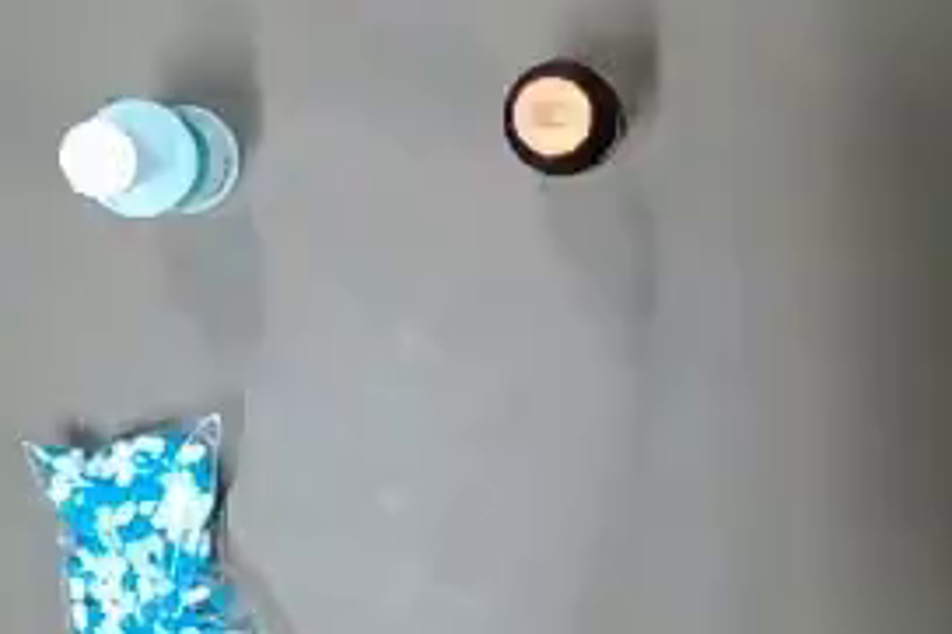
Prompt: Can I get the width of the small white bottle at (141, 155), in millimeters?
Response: ~44 mm

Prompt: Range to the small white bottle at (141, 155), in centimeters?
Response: ~51.4 cm

